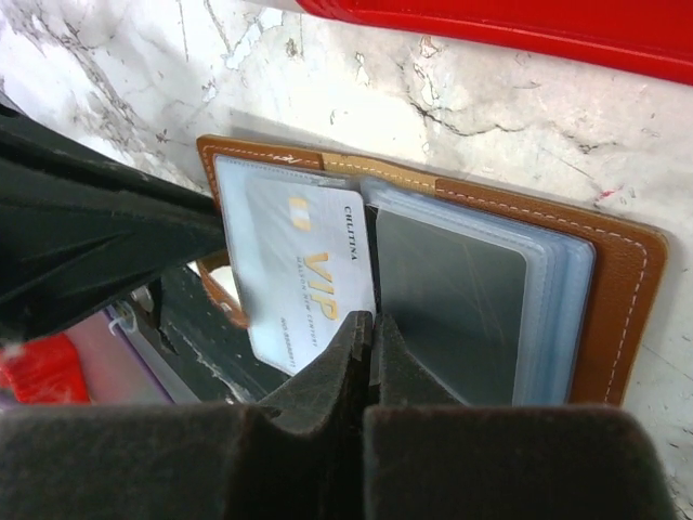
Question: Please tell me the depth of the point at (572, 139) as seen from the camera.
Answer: 9.9 centimeters

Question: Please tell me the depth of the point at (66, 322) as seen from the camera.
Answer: 18.4 centimeters

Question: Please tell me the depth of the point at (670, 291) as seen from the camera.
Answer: 9.5 centimeters

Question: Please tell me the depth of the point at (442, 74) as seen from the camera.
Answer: 11.6 centimeters

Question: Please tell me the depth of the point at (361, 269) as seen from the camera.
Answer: 15.0 centimeters

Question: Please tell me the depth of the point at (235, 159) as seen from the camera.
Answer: 17.3 centimeters

